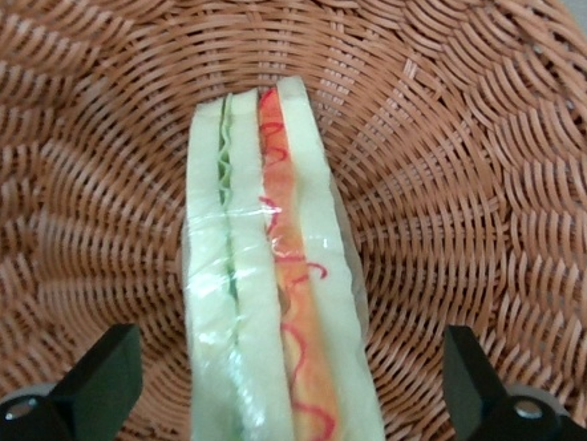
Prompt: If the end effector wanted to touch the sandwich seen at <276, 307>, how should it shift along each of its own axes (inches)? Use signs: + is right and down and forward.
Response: (-0.2, -0.6, -0.6)

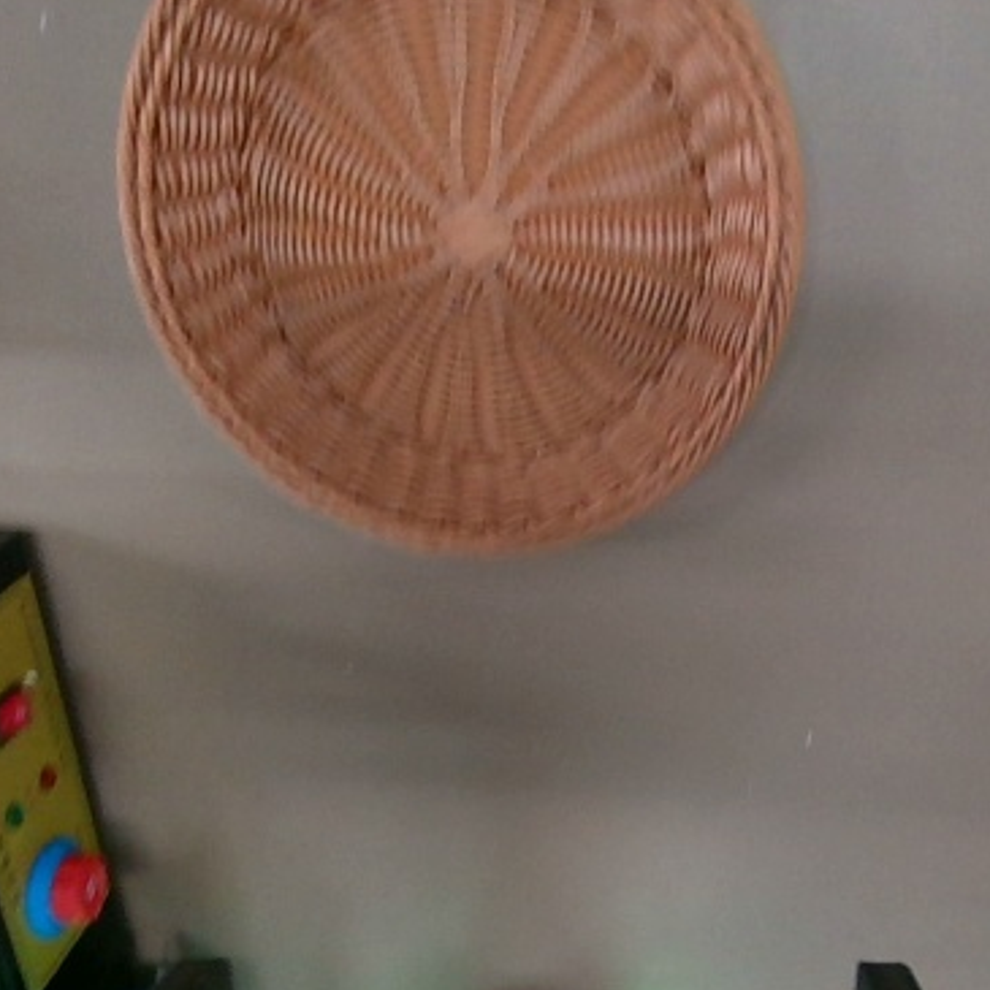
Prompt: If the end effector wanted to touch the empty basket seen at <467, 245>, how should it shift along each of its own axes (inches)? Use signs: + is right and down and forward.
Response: (-2.5, -7.1, 14.6)

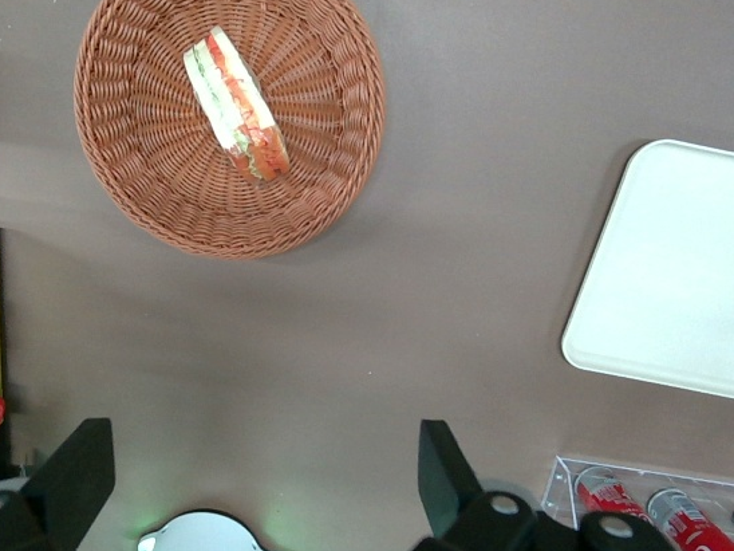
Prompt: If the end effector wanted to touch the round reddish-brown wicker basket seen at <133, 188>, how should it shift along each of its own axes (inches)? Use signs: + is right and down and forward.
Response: (-6.5, -2.5, 15.1)

